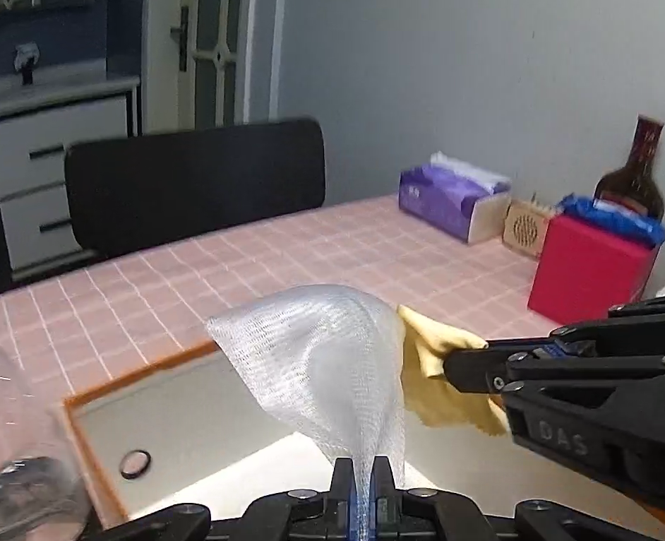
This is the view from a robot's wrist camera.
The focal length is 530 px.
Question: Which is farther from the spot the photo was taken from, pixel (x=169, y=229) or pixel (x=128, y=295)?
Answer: Pixel (x=169, y=229)

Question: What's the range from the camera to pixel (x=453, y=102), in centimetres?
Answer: 83.2 centimetres

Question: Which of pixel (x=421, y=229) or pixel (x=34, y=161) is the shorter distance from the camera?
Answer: Pixel (x=421, y=229)

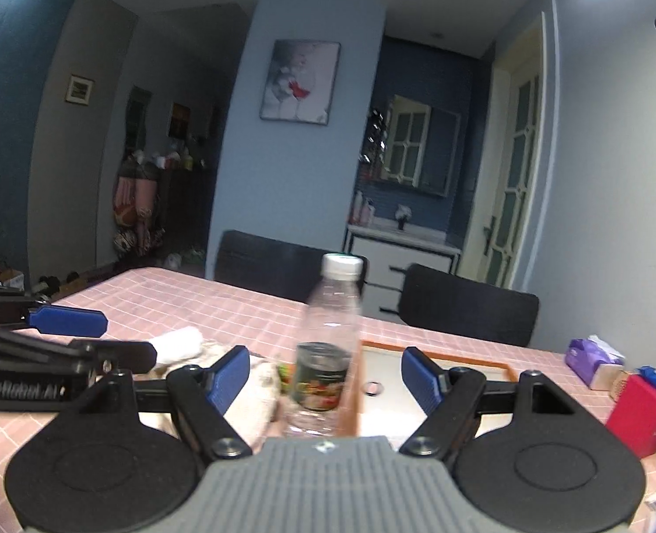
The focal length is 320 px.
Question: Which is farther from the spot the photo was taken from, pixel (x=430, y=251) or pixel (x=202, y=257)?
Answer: Pixel (x=202, y=257)

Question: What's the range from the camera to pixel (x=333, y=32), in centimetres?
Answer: 178.0 centimetres

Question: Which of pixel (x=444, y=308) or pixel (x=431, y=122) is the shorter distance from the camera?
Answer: Pixel (x=444, y=308)

